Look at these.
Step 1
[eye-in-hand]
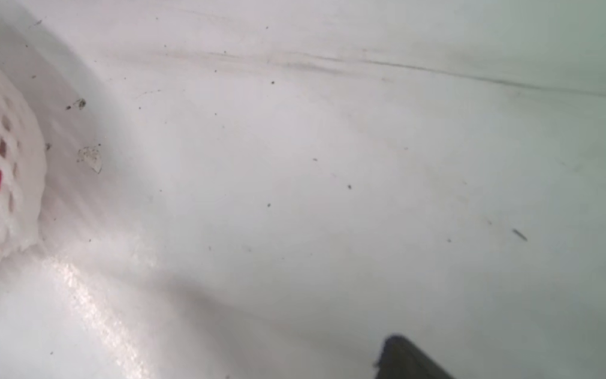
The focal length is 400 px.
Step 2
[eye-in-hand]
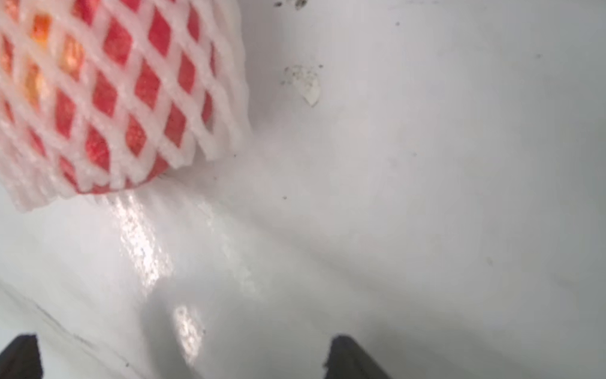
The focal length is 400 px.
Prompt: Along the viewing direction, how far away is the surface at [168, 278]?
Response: Close to 124mm.

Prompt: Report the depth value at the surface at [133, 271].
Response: 125mm, roughly.

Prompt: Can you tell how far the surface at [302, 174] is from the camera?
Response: The camera is 123mm from the surface at [302, 174].

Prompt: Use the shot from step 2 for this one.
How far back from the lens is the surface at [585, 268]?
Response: It's about 120mm away.

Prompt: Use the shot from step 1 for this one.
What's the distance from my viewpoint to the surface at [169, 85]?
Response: 160mm or so.

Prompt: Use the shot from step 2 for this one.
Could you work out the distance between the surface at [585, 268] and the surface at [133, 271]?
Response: Around 117mm, point to point.

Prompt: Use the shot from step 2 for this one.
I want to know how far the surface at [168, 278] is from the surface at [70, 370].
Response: I'd say 45mm.

